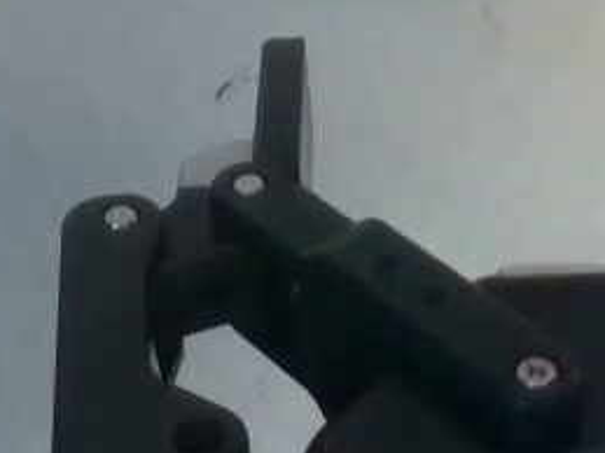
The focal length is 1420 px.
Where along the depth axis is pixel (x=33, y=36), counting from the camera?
413 mm
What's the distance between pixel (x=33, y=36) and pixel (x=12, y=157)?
45 mm
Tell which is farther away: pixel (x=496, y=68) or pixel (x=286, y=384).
Pixel (x=286, y=384)
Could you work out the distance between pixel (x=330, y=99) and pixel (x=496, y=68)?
50 mm
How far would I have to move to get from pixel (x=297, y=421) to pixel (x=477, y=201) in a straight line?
116 mm
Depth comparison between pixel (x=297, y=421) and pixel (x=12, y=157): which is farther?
Pixel (x=297, y=421)
